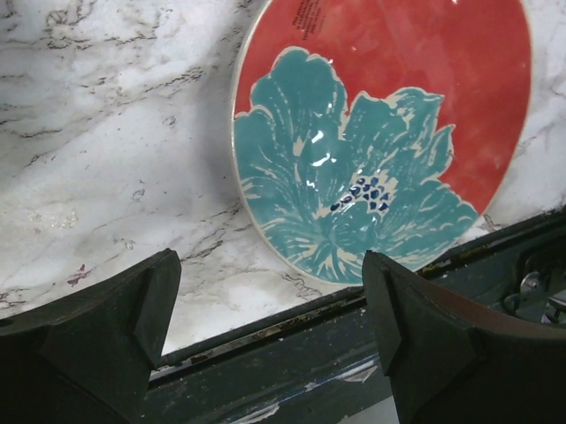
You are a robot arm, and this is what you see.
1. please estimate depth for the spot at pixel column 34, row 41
Approximately 6.0 inches.
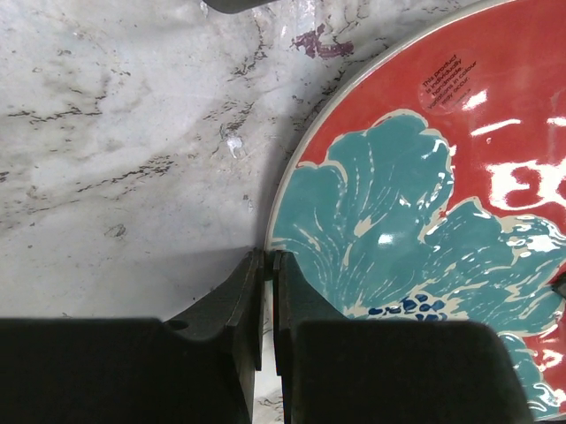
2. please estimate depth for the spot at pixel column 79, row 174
Approximately 4.3 inches.
